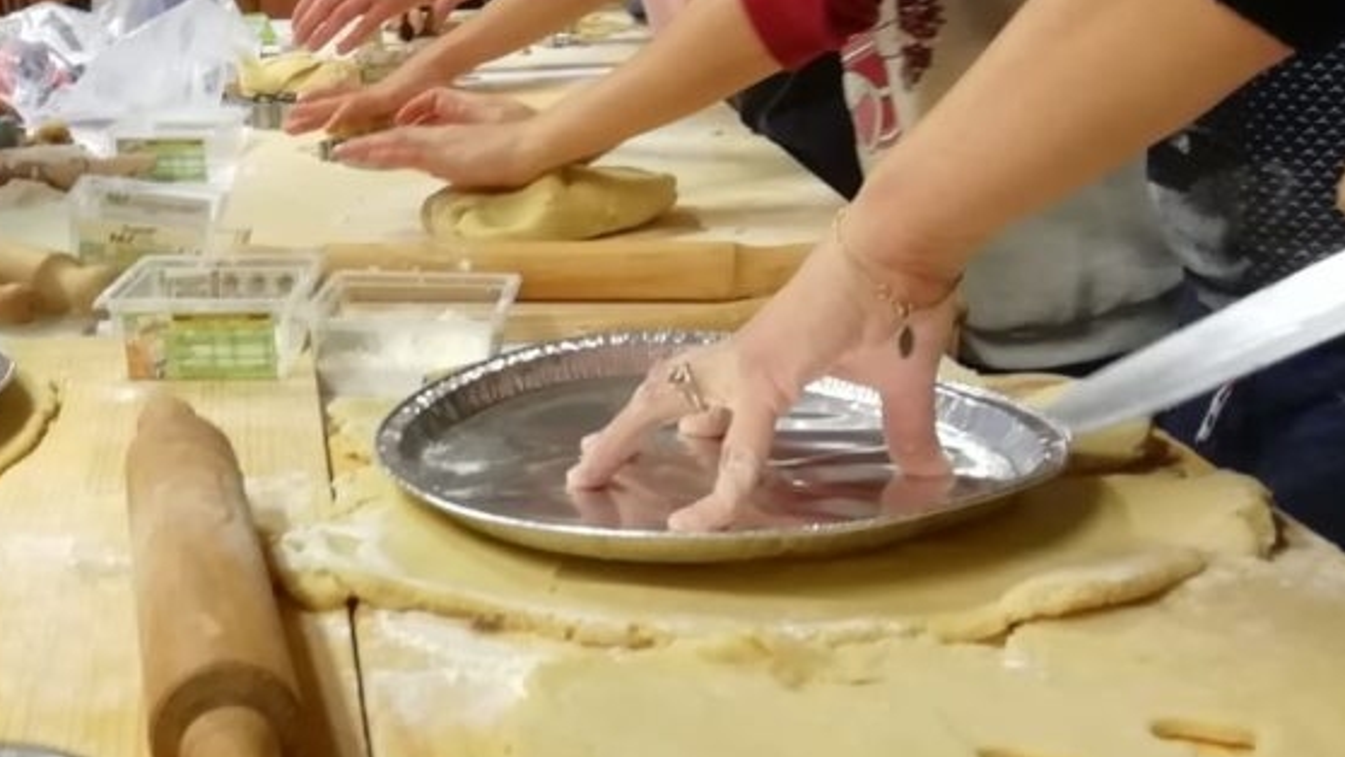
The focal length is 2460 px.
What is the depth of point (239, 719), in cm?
70.1
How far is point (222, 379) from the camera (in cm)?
110.5
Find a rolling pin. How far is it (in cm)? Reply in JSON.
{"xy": [218, 683], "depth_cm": 70.8}
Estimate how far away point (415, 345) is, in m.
1.145
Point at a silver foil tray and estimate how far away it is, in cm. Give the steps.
Location: (794, 512)
Opposite edges: (379, 447), (1049, 476)
Apparent size = sqrt((1049 - 379)^2 + (476 - 447)^2) = 671 px
Real size ≈ 26.0 cm
Distance = focal length * real size / apparent size = 2460 * 26.0 / 671 = 95.3 cm
